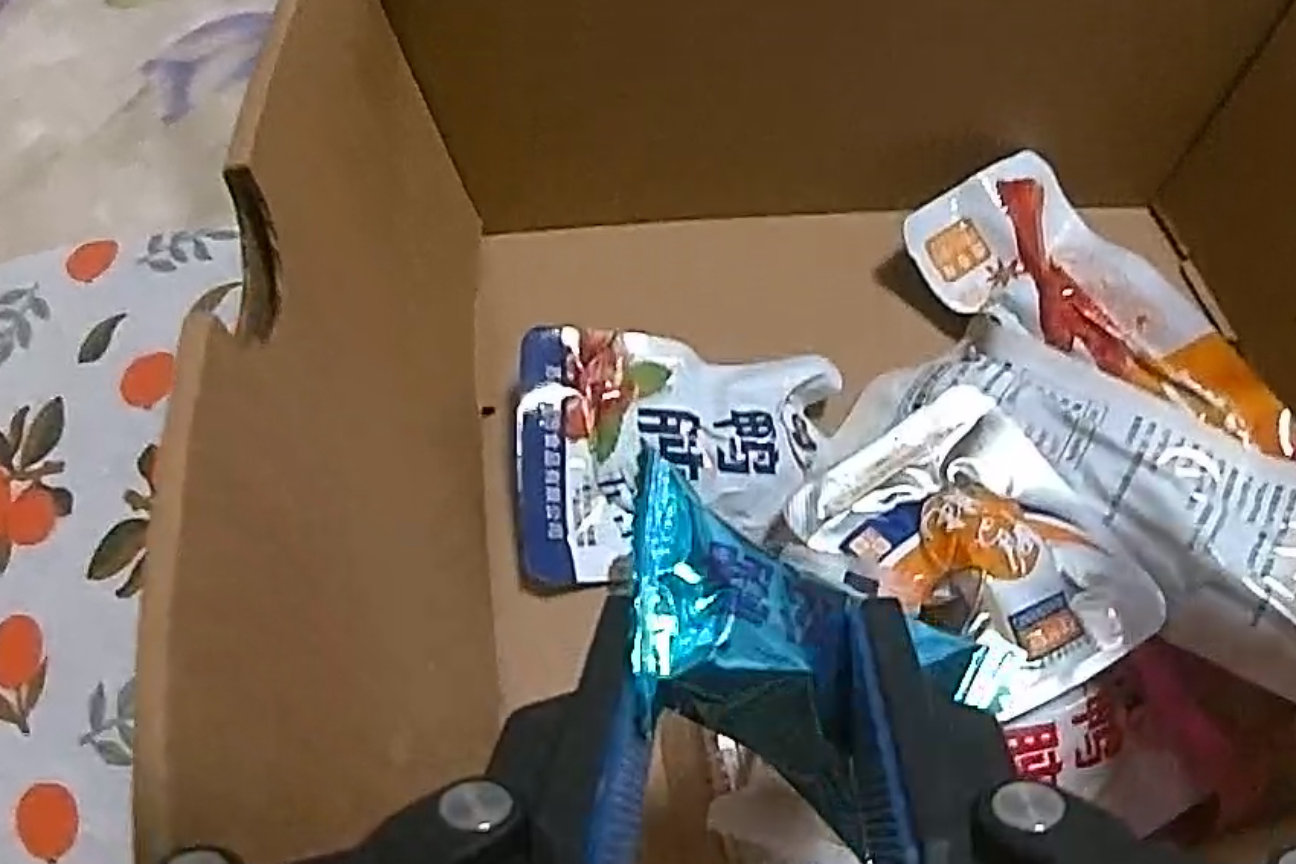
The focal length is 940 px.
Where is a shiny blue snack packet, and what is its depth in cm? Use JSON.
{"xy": [737, 645], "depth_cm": 10.9}
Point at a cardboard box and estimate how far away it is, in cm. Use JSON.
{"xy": [670, 95], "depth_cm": 26.4}
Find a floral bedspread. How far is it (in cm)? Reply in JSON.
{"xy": [17, 67], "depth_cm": 33.6}
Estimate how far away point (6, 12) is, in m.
0.358
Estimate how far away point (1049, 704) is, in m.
0.206
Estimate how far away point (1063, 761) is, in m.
0.204
